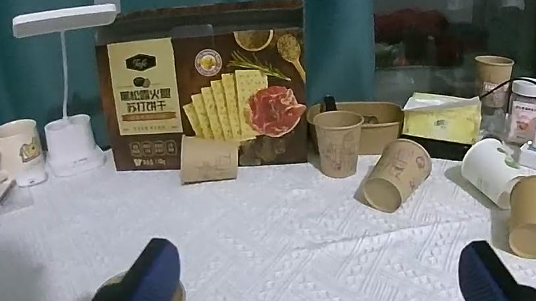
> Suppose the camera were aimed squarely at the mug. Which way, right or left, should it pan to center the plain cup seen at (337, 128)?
right
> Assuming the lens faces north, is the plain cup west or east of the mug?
east
